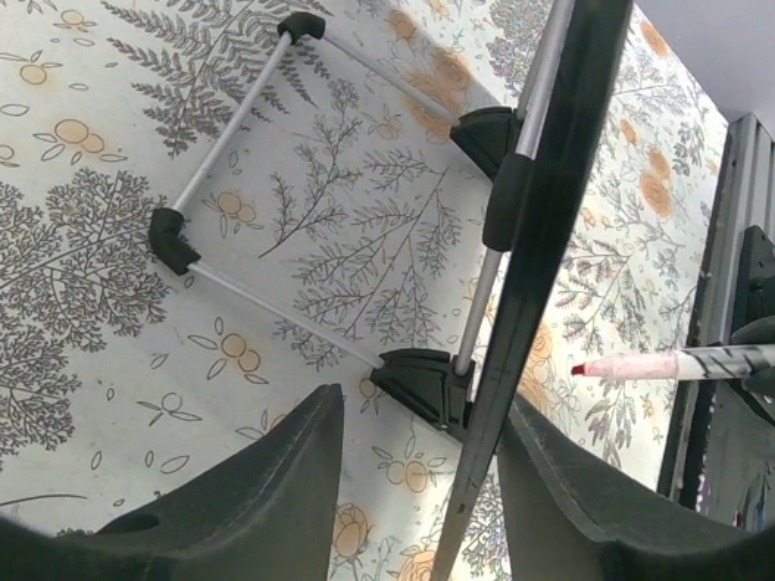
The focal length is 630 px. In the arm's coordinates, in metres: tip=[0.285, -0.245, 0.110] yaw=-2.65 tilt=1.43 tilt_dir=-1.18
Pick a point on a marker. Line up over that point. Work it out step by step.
Marker: at (724, 361)
Going straight down, the gripper lands at: (257, 490)
Offset right in the picture ≈ 0.098 m
Offset up in the picture ≈ 0.029 m
Picture right, in the arm's axes = (cos(yaw), sin(yaw)) = (cos(-2.65), sin(-2.65)) = (-0.882, -0.472)
Picture up, in the arm's axes = (-sin(yaw), cos(yaw)) = (0.472, -0.882)
Move = offset right × picture right + offset up × picture up = 0.098 × (-0.882, -0.472) + 0.029 × (0.472, -0.882) = (-0.073, -0.072) m
Target = tip + move = (0.285, -0.245) + (-0.073, -0.072) = (0.212, -0.317) m
Length of the move = √((-0.073)² + (-0.072)²) = 0.103 m
Lined up before moving (within 0.02 m)? 0.103 ≥ 0.02, so no
